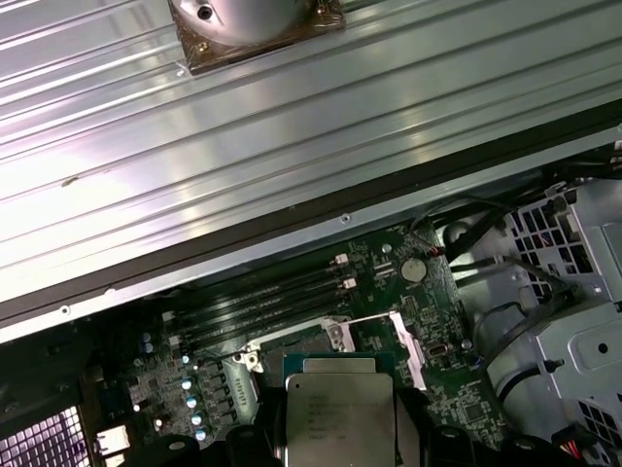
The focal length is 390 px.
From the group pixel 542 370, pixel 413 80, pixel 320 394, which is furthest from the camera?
pixel 413 80

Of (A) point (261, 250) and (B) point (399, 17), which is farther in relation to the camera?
(B) point (399, 17)

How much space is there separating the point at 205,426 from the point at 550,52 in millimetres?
456

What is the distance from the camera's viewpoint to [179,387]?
0.317 metres

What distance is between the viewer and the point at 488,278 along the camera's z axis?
333mm

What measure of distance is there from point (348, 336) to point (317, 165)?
0.519 ft

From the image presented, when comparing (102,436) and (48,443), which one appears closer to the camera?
(48,443)

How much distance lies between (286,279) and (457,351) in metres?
0.152

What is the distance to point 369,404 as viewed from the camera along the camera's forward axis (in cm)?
15.0

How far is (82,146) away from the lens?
0.374 metres

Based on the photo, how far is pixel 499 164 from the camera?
0.588ft

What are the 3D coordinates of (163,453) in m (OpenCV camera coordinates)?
(-0.038, 0.056, 0.100)

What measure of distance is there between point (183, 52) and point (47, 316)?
0.957 ft

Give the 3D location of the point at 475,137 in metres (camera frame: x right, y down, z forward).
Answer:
(0.155, -0.095, 0.358)

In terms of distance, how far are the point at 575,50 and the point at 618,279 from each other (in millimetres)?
242

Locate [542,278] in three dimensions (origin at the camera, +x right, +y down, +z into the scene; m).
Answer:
(0.180, 0.030, 0.295)

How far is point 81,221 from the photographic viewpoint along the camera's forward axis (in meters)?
0.366

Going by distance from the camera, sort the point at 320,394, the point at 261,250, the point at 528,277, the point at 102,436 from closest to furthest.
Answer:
the point at 320,394, the point at 261,250, the point at 102,436, the point at 528,277

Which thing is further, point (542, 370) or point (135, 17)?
point (135, 17)

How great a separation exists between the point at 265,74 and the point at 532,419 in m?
0.389

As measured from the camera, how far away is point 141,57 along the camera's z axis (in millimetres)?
381

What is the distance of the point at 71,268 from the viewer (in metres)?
0.362

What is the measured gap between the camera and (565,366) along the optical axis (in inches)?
9.11
